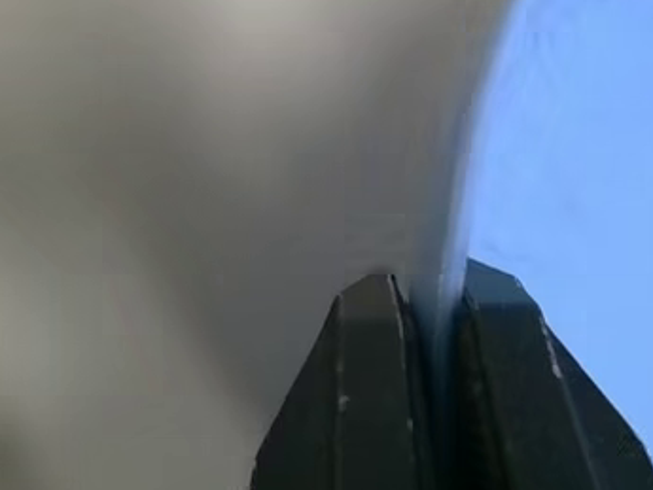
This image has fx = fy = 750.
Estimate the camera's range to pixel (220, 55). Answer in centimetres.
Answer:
17.3
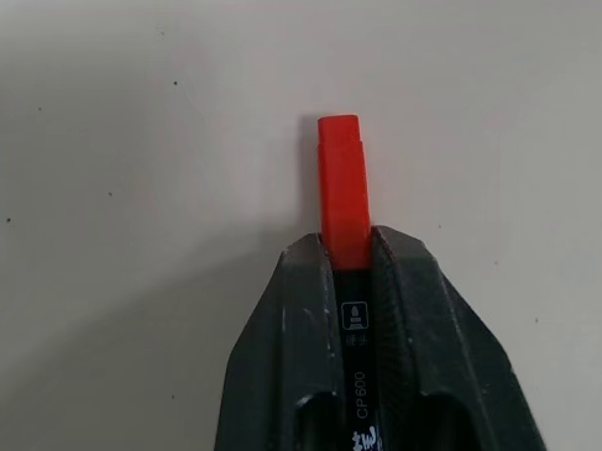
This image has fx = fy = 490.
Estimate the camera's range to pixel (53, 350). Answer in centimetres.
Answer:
10.2
